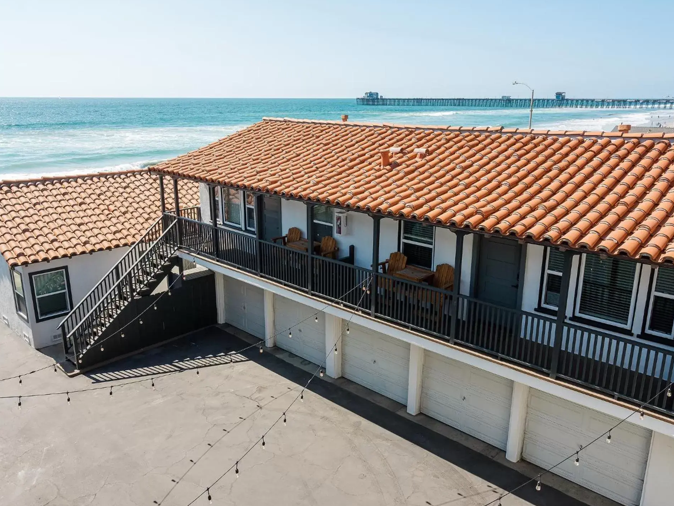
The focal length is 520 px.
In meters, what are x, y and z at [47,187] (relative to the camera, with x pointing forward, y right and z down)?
(19.85, -10.91, -2.48)

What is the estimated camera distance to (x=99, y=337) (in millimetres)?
15879

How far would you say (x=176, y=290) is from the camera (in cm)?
1755

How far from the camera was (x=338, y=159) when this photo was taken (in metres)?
14.6

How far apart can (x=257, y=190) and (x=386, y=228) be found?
3448 millimetres

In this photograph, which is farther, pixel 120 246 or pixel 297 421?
pixel 120 246

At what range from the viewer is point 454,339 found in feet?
35.4

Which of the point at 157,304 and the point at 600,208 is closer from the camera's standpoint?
the point at 600,208

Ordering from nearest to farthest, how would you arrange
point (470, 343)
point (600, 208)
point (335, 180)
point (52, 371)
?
point (600, 208) < point (470, 343) < point (335, 180) < point (52, 371)

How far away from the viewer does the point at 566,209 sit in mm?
9240

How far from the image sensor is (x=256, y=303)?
17654mm

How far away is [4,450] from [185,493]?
4.80m

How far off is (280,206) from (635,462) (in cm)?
1105

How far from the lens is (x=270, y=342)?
1718cm

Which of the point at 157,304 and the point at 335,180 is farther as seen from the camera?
the point at 157,304

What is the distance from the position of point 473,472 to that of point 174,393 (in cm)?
820

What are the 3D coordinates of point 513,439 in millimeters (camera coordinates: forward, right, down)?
(11309, 3837, 4044)

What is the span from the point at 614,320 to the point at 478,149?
5232mm

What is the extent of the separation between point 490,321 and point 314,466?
16.4ft

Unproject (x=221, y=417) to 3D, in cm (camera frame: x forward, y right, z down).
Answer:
(1332, -295, 419)

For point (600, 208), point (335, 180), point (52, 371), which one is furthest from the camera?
point (52, 371)

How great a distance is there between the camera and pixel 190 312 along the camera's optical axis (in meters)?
18.2

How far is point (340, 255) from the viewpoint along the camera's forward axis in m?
14.6
